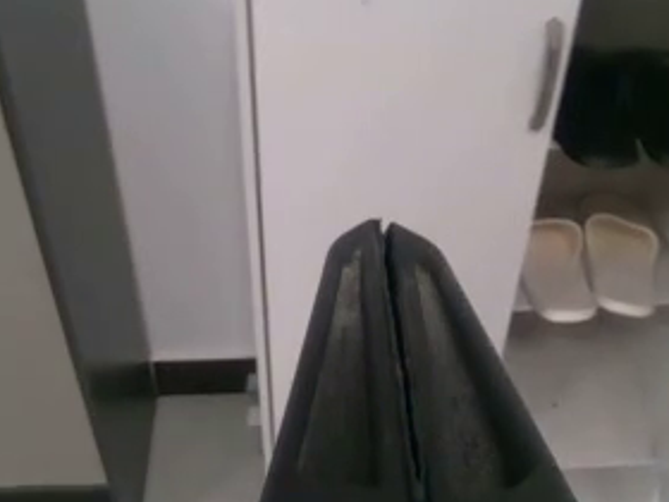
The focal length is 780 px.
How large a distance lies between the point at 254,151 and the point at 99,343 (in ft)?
1.065

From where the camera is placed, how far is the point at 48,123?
0.666m

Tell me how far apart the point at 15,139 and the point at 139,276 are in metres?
0.414

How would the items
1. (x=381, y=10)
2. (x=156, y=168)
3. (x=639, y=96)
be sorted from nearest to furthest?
1. (x=381, y=10)
2. (x=639, y=96)
3. (x=156, y=168)

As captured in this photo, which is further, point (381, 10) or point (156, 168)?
point (156, 168)

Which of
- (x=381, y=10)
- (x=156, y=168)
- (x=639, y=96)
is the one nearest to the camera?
(x=381, y=10)

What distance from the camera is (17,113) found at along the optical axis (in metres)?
0.597

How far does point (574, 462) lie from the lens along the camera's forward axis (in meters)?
0.885

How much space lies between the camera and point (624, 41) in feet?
2.728

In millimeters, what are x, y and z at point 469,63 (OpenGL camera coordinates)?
(101, 140, -590)

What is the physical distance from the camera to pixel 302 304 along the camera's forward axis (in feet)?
2.346

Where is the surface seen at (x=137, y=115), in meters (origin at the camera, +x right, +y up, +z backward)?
(-0.218, 0.149, -0.871)

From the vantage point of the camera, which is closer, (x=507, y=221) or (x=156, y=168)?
(x=507, y=221)

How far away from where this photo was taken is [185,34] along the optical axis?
0.824 m

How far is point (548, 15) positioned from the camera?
0.573 meters

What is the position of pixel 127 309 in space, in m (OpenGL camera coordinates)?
(-0.251, -0.072, -0.947)

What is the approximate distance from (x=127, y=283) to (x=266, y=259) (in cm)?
33.0

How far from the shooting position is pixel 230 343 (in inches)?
42.62

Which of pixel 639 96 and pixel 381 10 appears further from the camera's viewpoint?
pixel 639 96

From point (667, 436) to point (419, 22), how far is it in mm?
592

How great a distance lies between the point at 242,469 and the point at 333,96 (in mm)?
606

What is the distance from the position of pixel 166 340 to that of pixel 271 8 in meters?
0.625

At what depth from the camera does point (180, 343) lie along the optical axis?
1077mm
